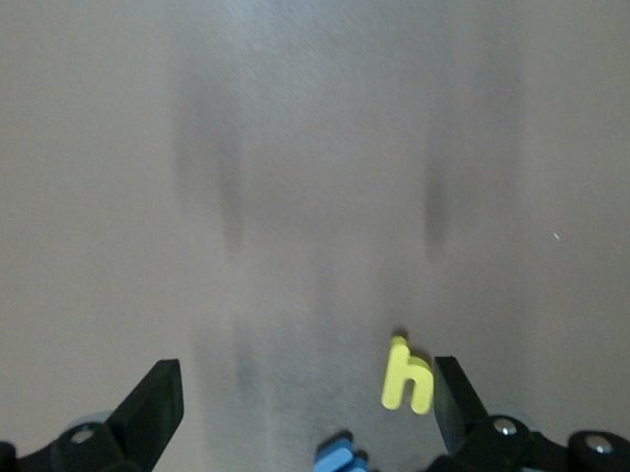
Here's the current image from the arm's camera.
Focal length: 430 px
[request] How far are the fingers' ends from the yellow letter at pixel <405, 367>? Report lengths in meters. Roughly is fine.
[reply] roughly 0.06 m
